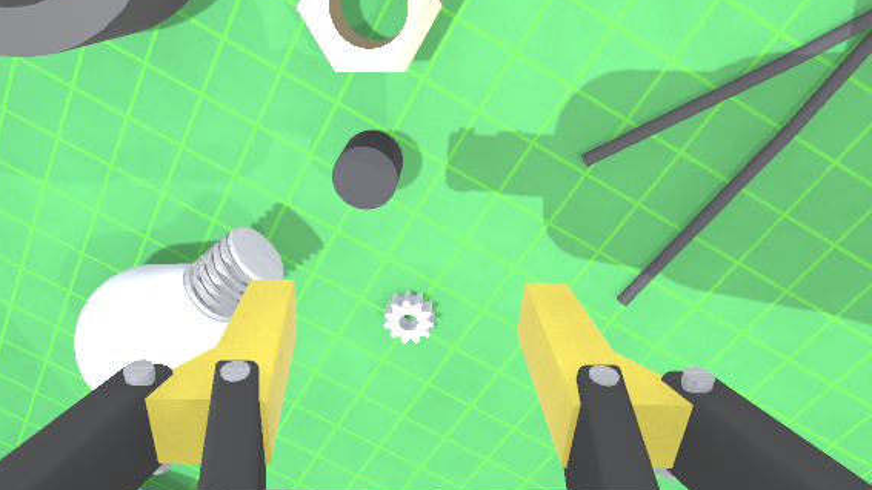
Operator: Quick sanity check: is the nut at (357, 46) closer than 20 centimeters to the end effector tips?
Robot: yes
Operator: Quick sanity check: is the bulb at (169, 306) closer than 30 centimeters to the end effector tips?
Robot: yes
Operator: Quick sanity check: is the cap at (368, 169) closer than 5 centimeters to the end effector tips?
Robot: no
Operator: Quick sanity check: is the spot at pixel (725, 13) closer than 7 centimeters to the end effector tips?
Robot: no
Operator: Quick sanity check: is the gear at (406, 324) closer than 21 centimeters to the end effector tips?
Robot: yes
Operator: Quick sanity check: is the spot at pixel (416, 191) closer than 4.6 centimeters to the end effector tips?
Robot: no
